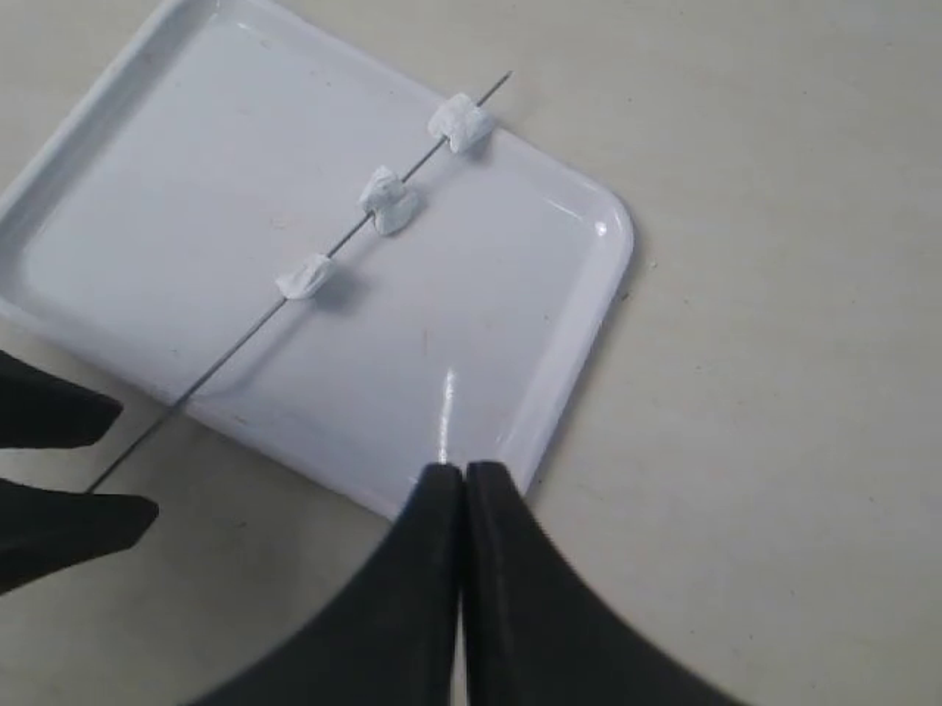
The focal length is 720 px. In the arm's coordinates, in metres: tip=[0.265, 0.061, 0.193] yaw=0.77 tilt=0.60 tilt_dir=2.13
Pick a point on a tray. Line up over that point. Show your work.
Tray: at (214, 161)
Spot straight below the gripper: (389, 500)
Error right in the image ~ -0.089 m
Error up in the image ~ 0.159 m
Image right, in the arm's axes = (cos(yaw), sin(yaw)) = (cos(0.77), sin(0.77)) = (0.718, 0.696)
Image up, in the arm's axes = (-sin(yaw), cos(yaw)) = (-0.696, 0.718)
Move = error right * image right + error up * image up = -0.089 * (0.718, 0.696) + 0.159 * (-0.696, 0.718) = (-0.175, 0.052) m
Goal = tip + move = (0.265, 0.061) + (-0.175, 0.052) = (0.090, 0.113) m
Length of the move = sqrt((-0.175)**2 + 0.052**2) = 0.183 m
Lined up before the move (within 0.02 m)? 0.183 >= 0.02, so no
